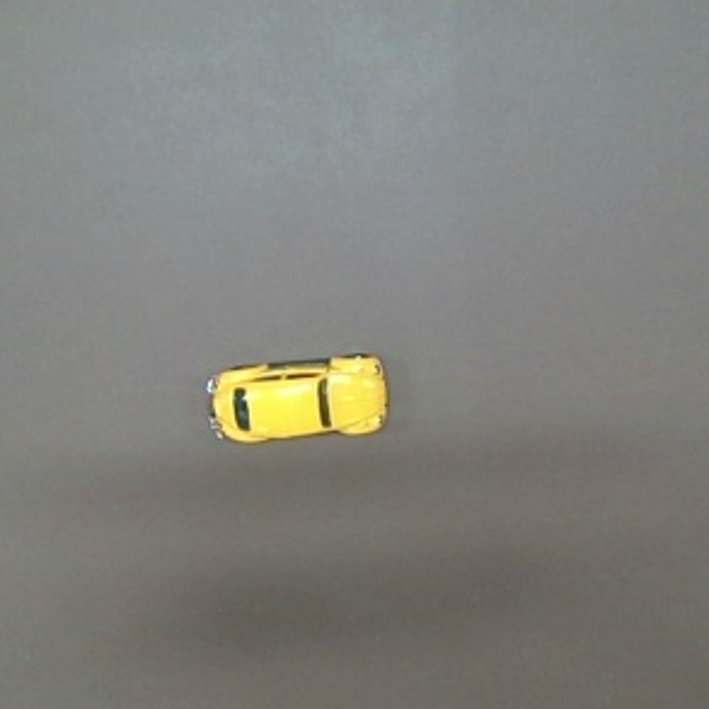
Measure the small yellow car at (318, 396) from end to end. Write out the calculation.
Real span ≈ 10.6 cm
Endpoints: (212, 404), (386, 392)
Apparent span = √((386 - 212)² + (404 - 392)²) = 174 px
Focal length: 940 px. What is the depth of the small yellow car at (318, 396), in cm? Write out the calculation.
Distance from the camera = focal length · real span / apparent span = 940 · 10.6 / 174 = 57.3 cm
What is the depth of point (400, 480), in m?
0.60
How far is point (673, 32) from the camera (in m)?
0.54
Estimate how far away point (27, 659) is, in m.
0.63
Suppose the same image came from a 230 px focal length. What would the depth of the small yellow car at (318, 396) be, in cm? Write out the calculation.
Distance from the camera = focal length · real span / apparent span = 230 · 10.6 / 174 = 14.0 cm
